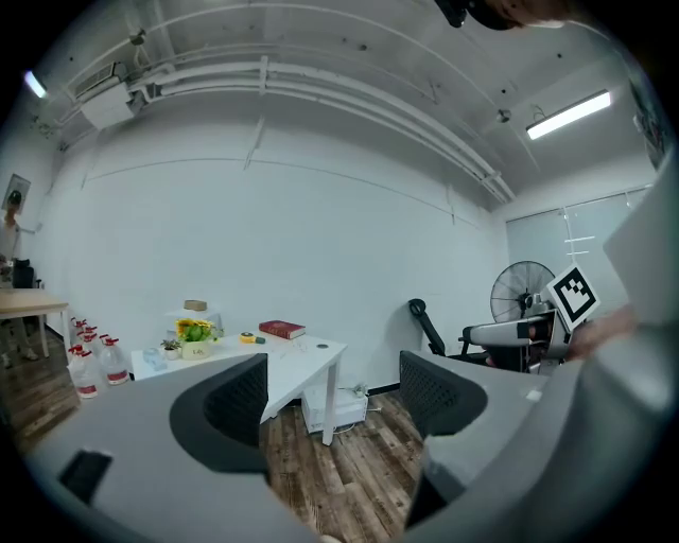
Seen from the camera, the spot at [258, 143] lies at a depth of 119 centimetres.
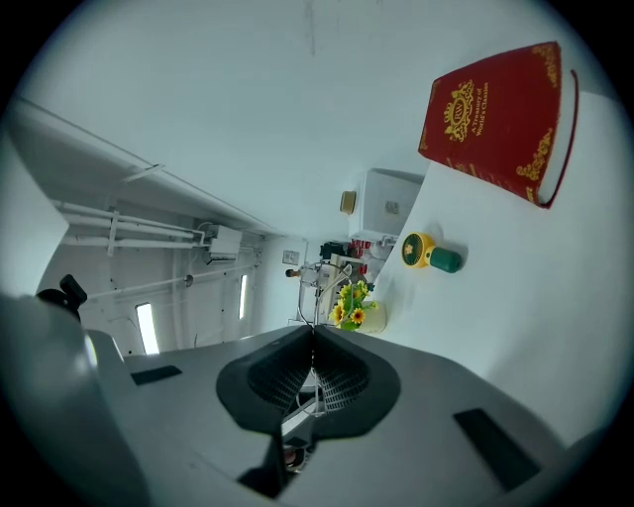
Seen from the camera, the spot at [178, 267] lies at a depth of 205 centimetres.
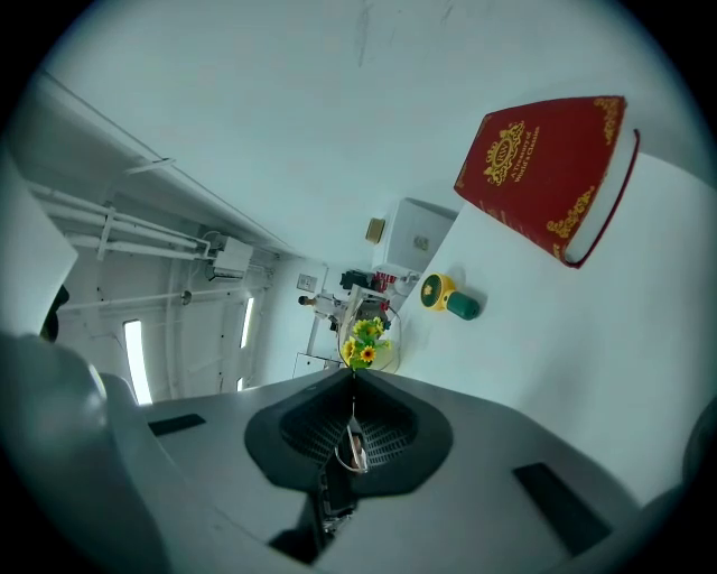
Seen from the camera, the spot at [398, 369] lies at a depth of 44 centimetres.
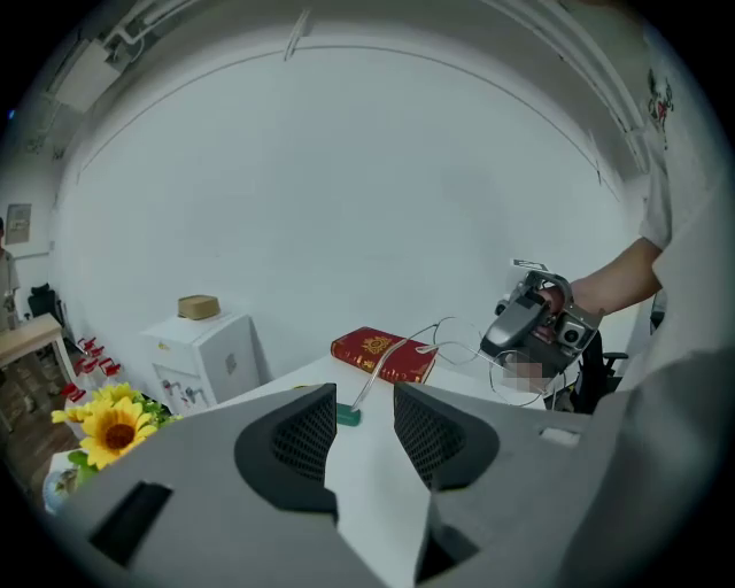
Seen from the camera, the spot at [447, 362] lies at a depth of 75 centimetres.
